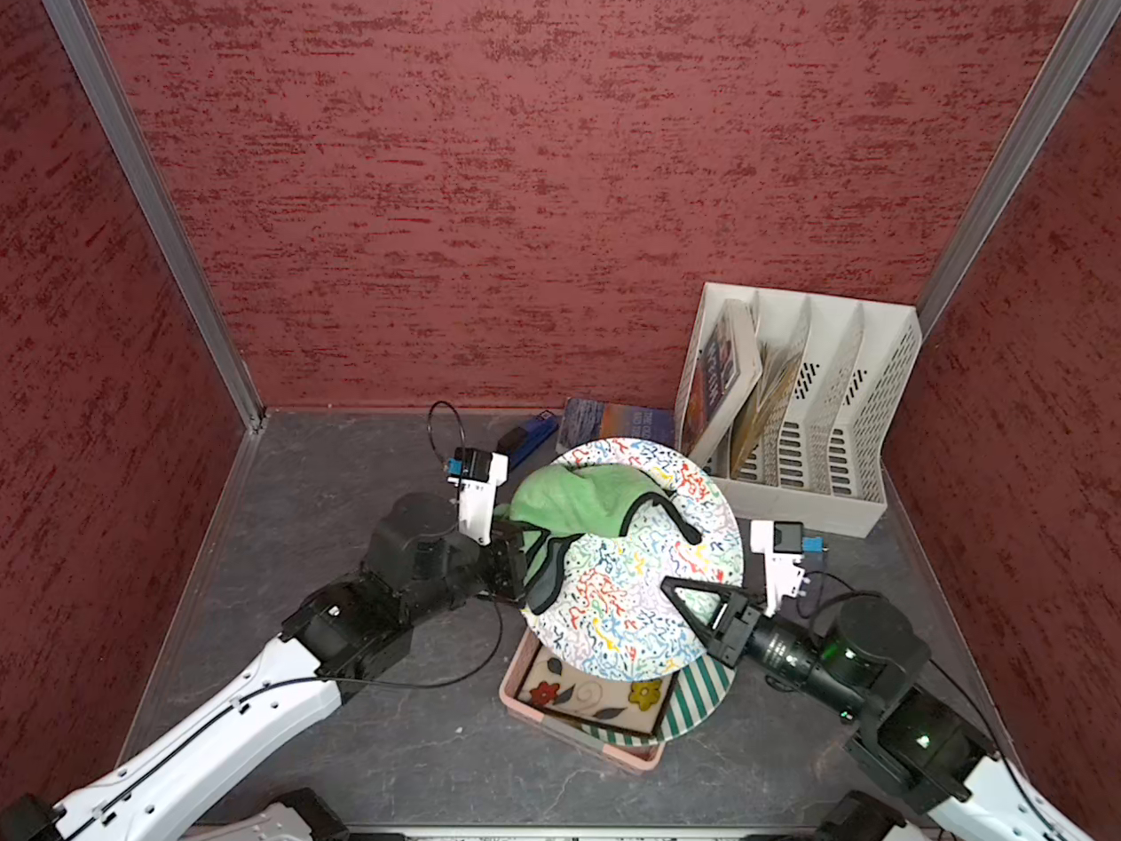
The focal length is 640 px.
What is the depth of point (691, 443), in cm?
109.1
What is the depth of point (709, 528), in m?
0.65
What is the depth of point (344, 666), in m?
0.49
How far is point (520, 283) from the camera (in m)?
1.05
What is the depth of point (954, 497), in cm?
102.5
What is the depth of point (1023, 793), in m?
0.49
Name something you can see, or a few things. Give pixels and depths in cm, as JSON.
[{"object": "yellow illustrated children's book", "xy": [775, 384], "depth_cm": 95.9}]
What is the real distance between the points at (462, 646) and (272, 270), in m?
0.67
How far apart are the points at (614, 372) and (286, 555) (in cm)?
65.7
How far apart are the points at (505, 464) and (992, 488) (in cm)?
75.7
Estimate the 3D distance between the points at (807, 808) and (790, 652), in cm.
35.6
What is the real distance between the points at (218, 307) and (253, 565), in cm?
43.6
